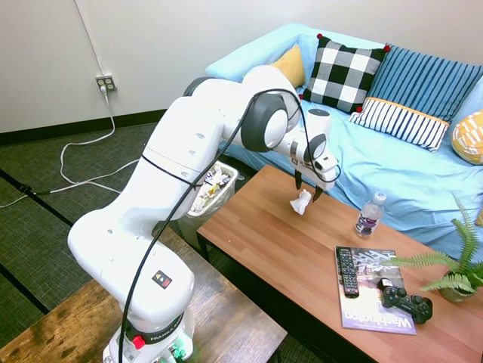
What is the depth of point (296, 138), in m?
0.863
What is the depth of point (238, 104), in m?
0.501
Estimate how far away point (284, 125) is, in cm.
50.4
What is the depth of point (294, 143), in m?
0.864
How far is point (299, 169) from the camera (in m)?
1.074
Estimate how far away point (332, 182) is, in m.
0.981
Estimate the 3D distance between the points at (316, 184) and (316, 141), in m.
0.228
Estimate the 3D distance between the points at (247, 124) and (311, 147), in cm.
40.6
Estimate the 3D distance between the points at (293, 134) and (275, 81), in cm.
32.1
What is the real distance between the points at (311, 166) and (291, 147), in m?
0.176
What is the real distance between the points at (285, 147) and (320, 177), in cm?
18.9
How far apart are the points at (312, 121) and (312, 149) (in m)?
0.090
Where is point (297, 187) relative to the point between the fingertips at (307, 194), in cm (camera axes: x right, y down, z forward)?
-3.4, -2.5, 1.8
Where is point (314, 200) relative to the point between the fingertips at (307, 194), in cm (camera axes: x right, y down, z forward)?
1.5, 2.0, -4.4
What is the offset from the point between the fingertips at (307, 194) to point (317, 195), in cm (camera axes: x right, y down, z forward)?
2.0, 0.0, -6.6
